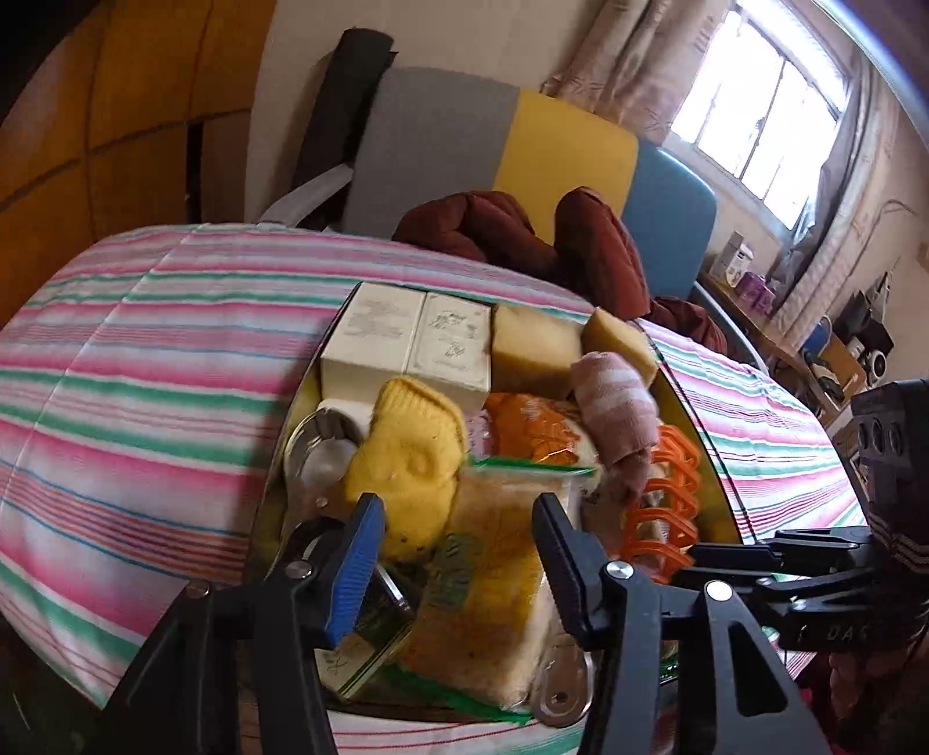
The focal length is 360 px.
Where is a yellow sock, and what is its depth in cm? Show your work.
Location: (411, 457)
Edges: (357, 452), (455, 490)
Apparent span = √((455 - 357)² + (490 - 452)²) = 105 px
Actual span ≈ 4.1 cm
Distance from the camera = focal length × actual span / apparent span = 360 × 4.1 / 105 = 14.1 cm
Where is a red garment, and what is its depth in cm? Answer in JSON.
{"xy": [595, 261], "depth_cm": 43.6}
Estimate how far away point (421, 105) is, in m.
0.676
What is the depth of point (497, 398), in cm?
22.9
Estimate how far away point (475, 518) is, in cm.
13.1
